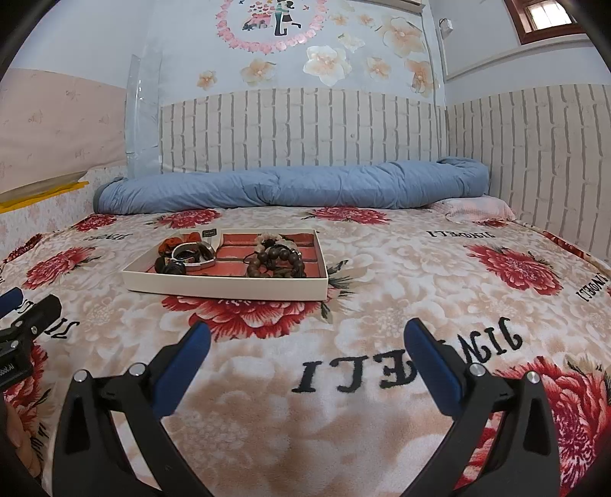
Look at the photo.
<question>Find the real distance, not the image one, between the spot at (440, 358) and the spot at (355, 80).
A. 83.4 in B. 40.7 in C. 58.3 in</question>
<answer>C. 58.3 in</answer>
<question>Now determine: the spot at (447, 384) or the spot at (199, 155), which is farther from the camera?
A. the spot at (199, 155) B. the spot at (447, 384)</question>
<answer>A. the spot at (199, 155)</answer>
<question>Given the spot at (485, 308) and the spot at (440, 358), return the one closer to the camera.
A. the spot at (485, 308) B. the spot at (440, 358)</question>
<answer>B. the spot at (440, 358)</answer>
